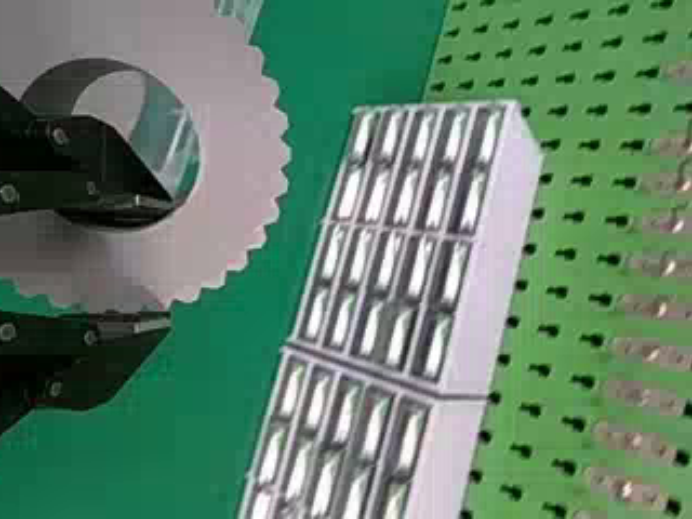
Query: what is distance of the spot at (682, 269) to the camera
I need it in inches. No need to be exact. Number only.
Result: 20
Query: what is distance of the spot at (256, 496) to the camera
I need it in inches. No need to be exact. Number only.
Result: 22
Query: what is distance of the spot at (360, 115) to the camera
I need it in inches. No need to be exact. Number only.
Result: 25
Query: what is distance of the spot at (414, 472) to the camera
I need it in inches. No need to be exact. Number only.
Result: 18
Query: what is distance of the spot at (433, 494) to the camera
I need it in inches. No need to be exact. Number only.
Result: 20
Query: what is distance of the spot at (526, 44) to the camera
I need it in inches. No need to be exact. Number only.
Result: 27
